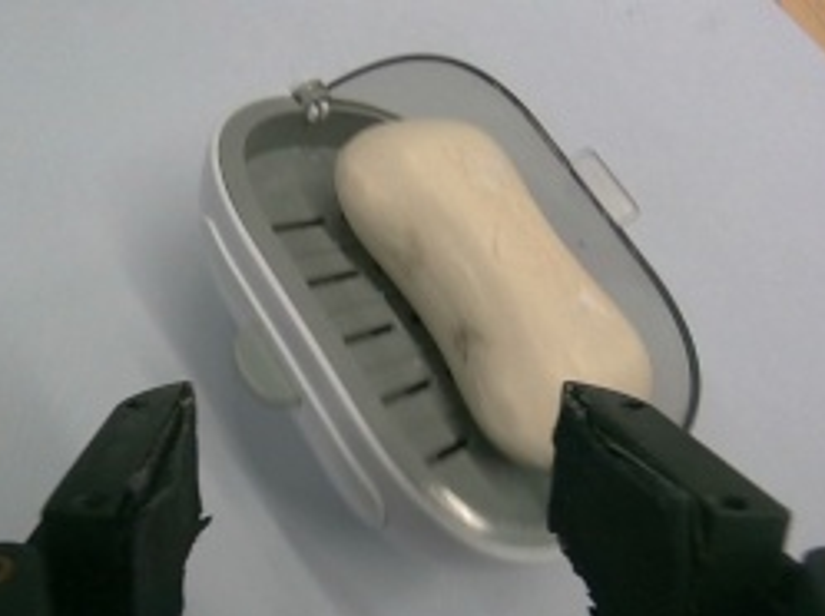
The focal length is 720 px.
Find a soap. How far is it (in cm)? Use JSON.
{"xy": [485, 283], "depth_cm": 16.5}
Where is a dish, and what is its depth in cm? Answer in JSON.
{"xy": [230, 250], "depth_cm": 16.3}
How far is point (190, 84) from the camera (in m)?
0.23
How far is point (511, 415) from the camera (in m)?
0.16
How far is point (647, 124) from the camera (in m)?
0.25
